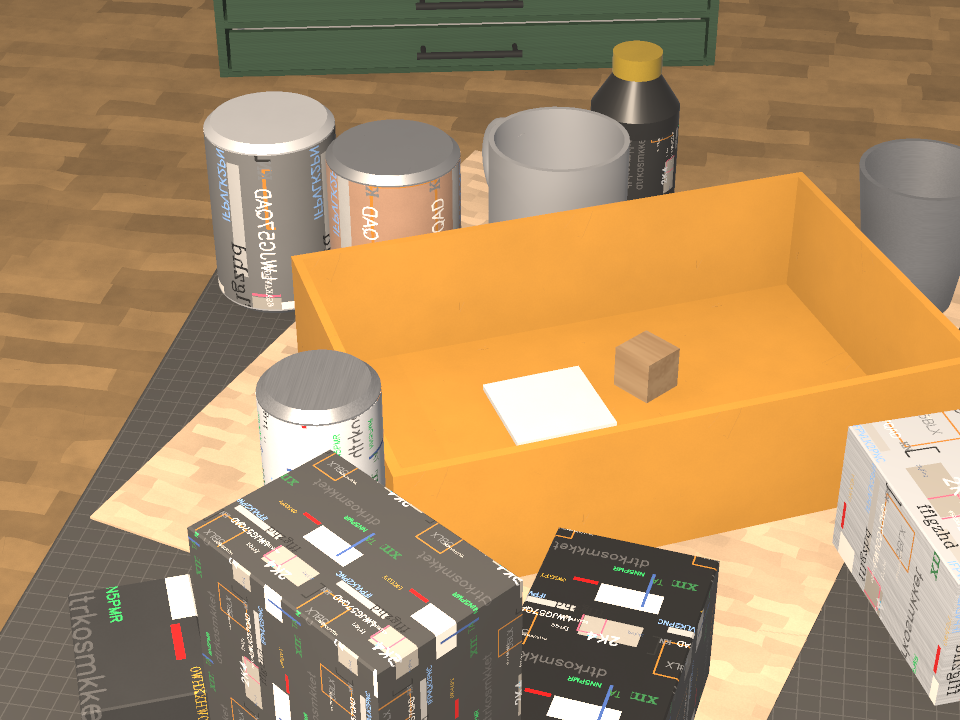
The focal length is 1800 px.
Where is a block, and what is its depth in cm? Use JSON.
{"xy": [646, 366], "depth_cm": 95.5}
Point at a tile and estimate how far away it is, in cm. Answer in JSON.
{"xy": [548, 405], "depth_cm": 96.1}
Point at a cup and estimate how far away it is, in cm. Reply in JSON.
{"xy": [915, 220], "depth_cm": 99.4}
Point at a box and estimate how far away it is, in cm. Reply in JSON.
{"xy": [139, 652], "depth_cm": 76.0}
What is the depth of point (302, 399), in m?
0.746
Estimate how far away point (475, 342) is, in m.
1.016
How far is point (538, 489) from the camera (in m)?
0.829
